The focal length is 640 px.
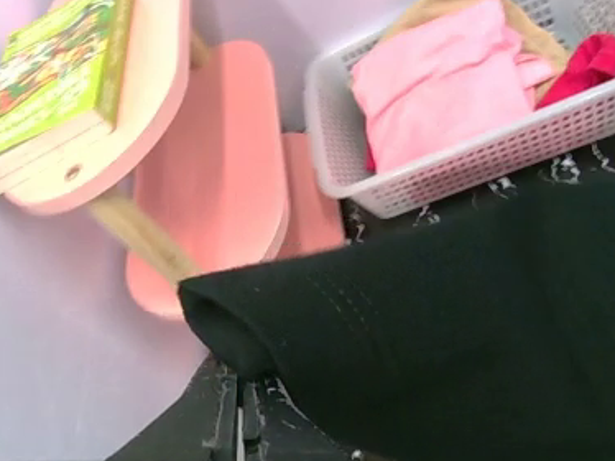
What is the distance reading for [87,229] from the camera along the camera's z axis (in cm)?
60.8

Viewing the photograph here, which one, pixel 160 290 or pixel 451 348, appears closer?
pixel 451 348

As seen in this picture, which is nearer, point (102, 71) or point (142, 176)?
point (102, 71)

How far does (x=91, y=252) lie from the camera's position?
0.601 metres

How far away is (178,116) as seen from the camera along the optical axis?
73.7 centimetres

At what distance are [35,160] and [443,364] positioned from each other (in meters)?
0.387

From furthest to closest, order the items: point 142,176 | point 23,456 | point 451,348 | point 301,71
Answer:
1. point 301,71
2. point 142,176
3. point 23,456
4. point 451,348

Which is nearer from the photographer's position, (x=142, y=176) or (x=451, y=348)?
(x=451, y=348)

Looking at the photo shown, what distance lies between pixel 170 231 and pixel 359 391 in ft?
1.644

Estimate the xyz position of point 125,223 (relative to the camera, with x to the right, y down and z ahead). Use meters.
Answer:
(-0.138, -0.005, 0.479)

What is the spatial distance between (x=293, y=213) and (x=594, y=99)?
0.350 m

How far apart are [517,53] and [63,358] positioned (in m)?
0.576

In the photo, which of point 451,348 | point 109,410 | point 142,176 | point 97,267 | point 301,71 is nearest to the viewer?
point 451,348

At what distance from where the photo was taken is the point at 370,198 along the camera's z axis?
71.3 cm

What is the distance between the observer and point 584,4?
75.3 cm

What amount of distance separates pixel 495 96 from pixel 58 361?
1.709 ft

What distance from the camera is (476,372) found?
0.530ft

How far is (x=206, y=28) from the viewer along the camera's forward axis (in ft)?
2.670

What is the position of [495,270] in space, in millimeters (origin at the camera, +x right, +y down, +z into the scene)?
(47, 10, 166)

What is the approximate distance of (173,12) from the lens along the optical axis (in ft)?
1.712

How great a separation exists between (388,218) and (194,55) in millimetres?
301

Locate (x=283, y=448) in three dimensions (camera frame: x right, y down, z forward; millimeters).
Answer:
(-3, 29, 83)

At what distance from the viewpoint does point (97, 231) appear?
0.621 metres
